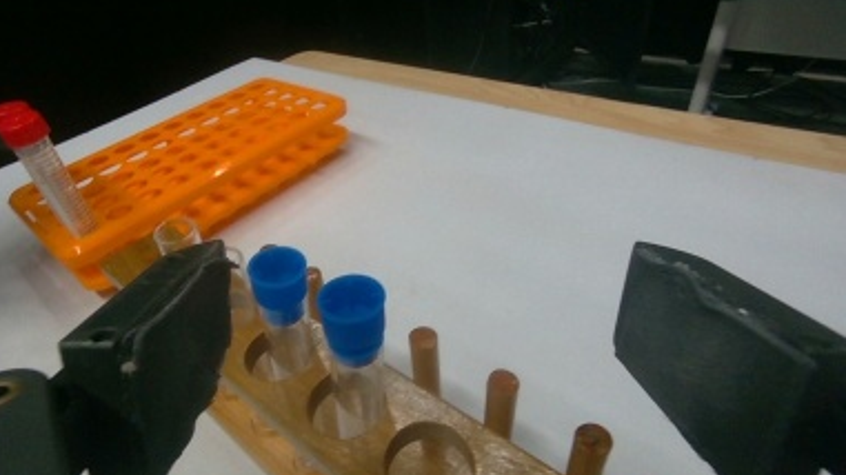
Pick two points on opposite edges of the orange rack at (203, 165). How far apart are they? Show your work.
Physical size ≈ 23.4 cm
Edge pixels: (47, 246), (344, 106)
Apparent size = √((344 − 47)² + (246 − 106)²) = 328 px
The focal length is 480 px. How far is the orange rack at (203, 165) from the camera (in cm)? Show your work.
Depth = focal length × physical size ÷ apparent size = 480 × 23.4 ÷ 328 = 34.2 cm
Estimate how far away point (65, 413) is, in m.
0.061
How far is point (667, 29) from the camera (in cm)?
184.1
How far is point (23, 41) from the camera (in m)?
0.913
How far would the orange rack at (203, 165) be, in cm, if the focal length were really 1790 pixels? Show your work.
Depth = focal length × physical size ÷ apparent size = 1790 × 23.4 ÷ 328 = 127.7 cm
